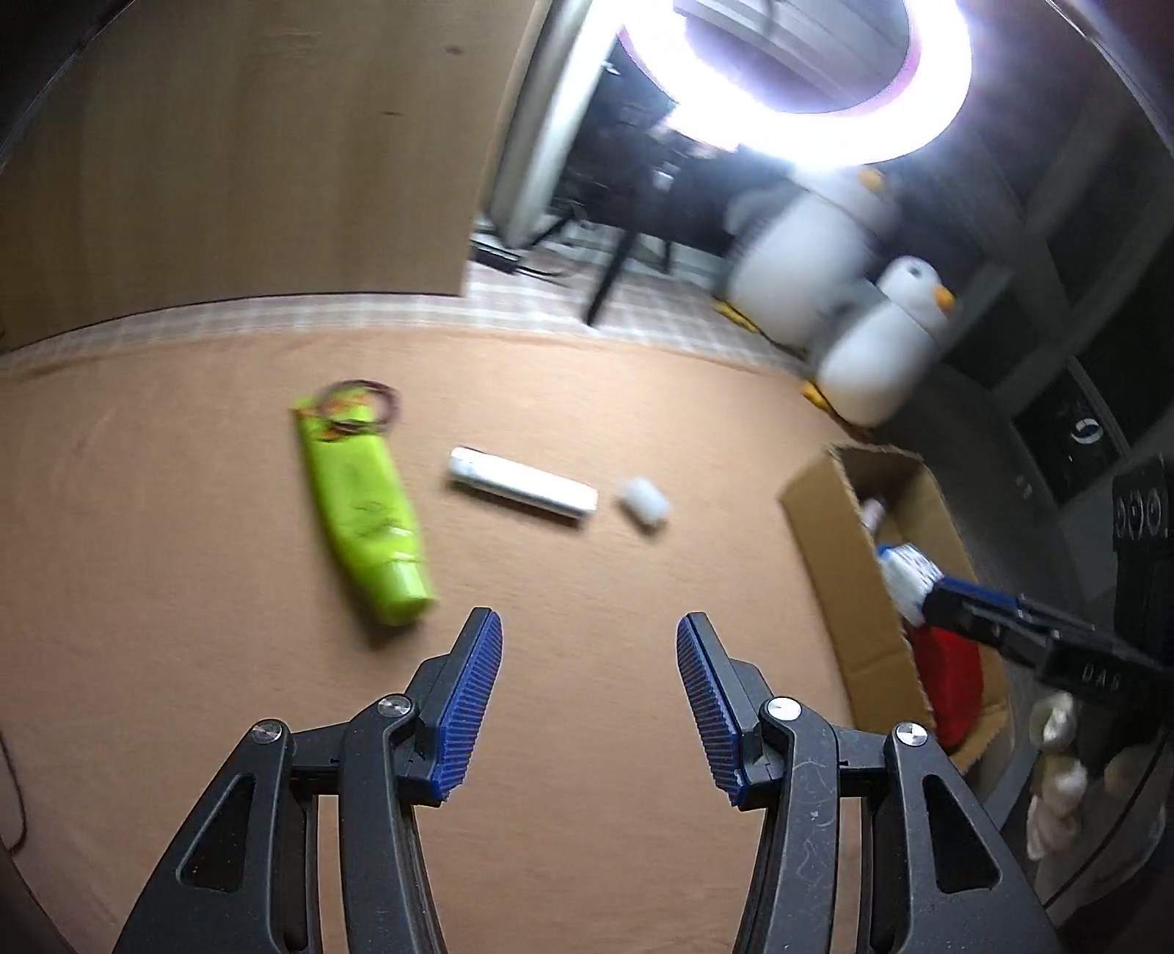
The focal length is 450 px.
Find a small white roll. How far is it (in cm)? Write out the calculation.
Position in the image: (642, 498)
Edge pixels: (627, 482), (663, 522)
Span in pixels = √((663 − 627)² + (522 − 482)²) = 54 px
Actual span ≈ 3.2 cm
Distance from the camera = focal length × actual span ÷ span in pixels = 450 × 3.2 ÷ 54 = 26.7 cm
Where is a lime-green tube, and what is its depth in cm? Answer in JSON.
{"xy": [365, 508], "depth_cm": 20.7}
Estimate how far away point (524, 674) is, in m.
0.206
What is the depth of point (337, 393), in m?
0.247
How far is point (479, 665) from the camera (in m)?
0.100
